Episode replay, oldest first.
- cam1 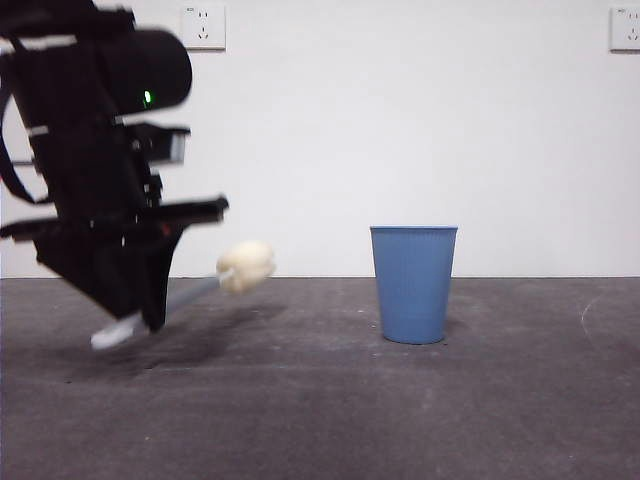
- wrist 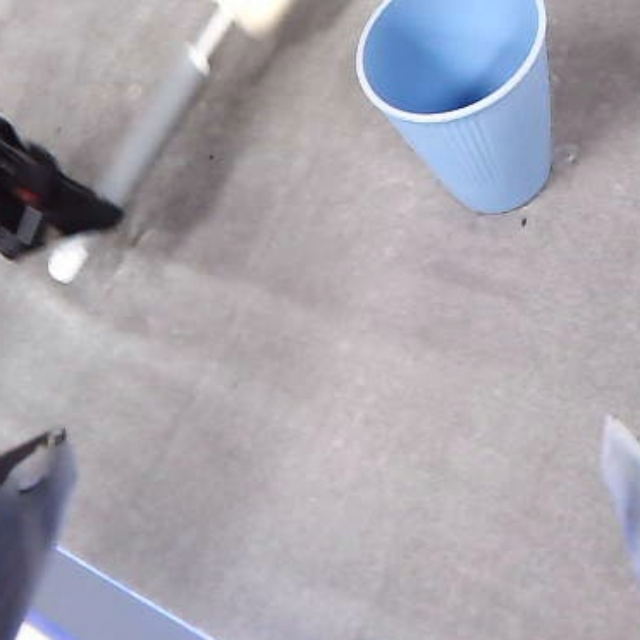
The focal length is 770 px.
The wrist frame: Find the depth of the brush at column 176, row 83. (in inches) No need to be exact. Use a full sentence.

The camera sees the brush at column 176, row 83 at a depth of 20 inches.

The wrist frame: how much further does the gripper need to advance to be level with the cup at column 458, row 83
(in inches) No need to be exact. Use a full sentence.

The along-axis distance from the fingertips to the cup at column 458, row 83 works out to 12 inches.

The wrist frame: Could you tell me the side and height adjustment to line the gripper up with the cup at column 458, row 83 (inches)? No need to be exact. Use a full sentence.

The sideways and vertical offset from the gripper's axis to the cup at column 458, row 83 is 2 inches to the right and 1 inch up.

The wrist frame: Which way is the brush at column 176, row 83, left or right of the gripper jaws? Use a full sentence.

Relative to my fingers, the brush at column 176, row 83 is on my left.

